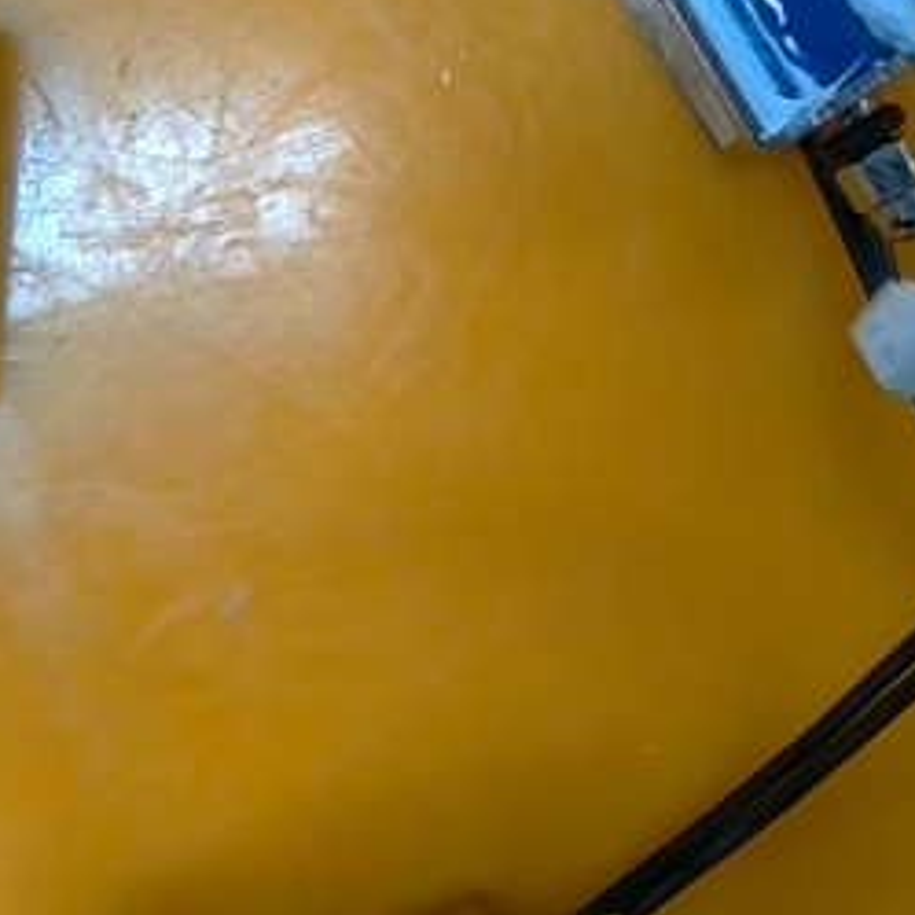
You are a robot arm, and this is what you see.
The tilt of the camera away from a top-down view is 11 deg.
